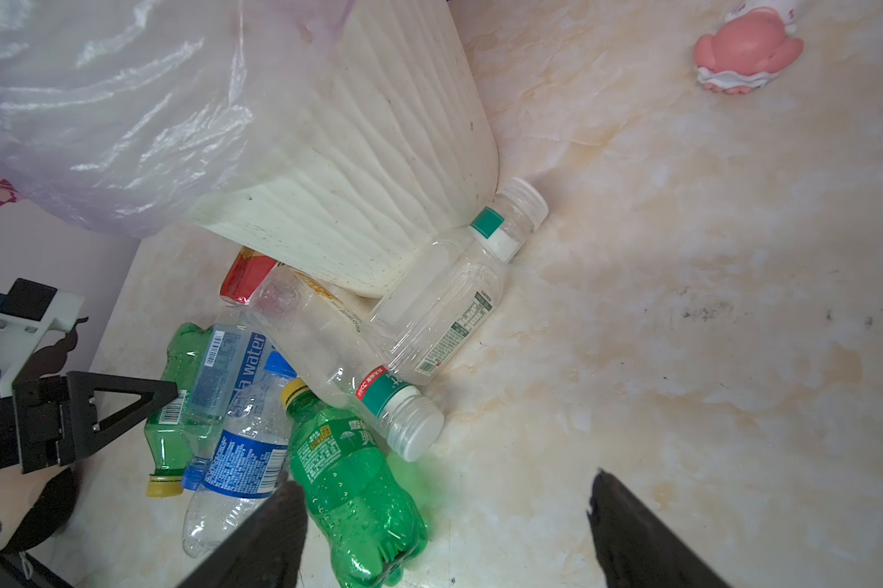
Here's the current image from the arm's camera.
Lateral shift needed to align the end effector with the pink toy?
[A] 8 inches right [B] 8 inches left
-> A
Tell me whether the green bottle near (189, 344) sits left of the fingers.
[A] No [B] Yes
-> B
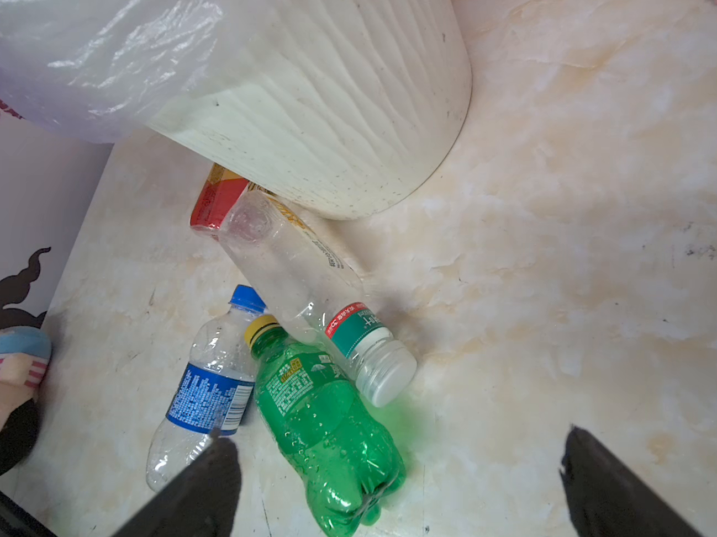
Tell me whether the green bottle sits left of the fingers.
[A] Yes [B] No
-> A
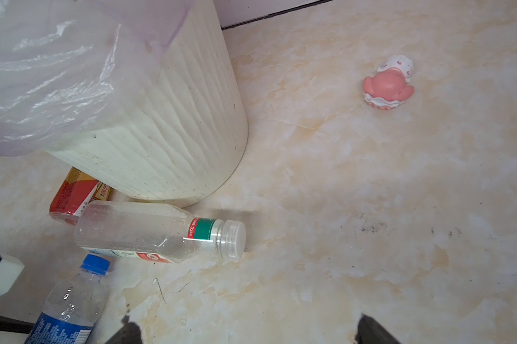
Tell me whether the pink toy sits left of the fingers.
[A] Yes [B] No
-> B
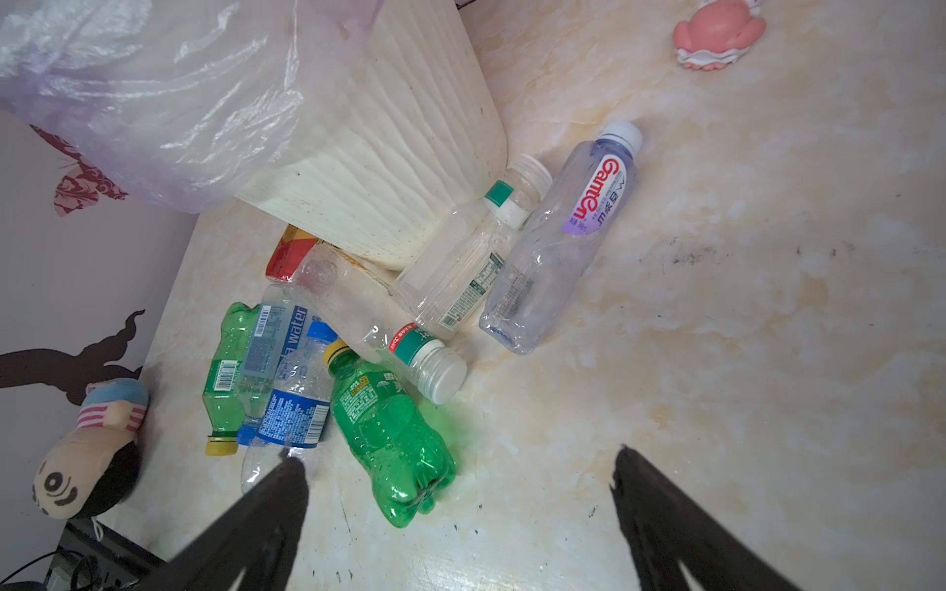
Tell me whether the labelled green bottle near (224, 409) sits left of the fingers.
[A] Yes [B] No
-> A
